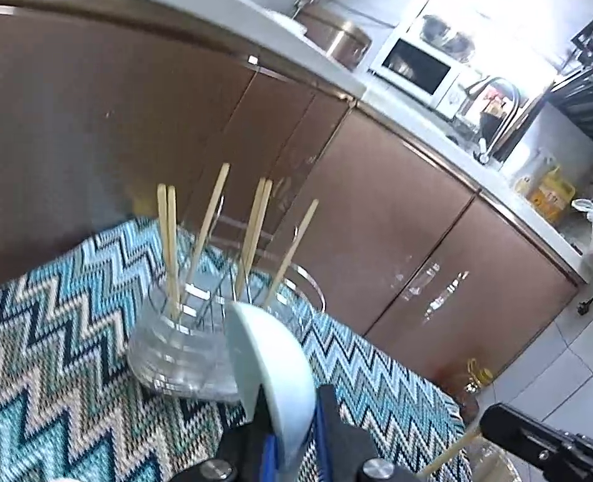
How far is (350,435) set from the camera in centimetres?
9.3

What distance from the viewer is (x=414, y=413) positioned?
1.625 ft

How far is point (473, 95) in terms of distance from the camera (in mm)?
1200

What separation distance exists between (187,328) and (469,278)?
3.315 ft

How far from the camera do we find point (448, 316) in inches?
44.73

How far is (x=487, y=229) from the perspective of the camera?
3.417 ft

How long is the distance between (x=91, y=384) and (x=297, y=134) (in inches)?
29.25

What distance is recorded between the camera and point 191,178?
62.6 cm

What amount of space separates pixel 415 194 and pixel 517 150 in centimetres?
71.1

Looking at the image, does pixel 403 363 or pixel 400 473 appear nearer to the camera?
pixel 400 473

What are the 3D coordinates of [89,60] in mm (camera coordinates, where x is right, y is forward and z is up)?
(-194, 300, 179)

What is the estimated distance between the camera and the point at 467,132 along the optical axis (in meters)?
1.437

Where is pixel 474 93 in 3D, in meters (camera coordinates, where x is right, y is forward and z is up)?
(0.623, 1.194, 0.543)

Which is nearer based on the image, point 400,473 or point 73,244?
point 400,473

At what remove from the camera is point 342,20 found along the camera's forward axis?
51.31 inches

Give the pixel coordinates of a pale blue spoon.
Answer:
(269,367)

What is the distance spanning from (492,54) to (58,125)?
5.531 feet

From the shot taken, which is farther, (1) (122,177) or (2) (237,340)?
(1) (122,177)
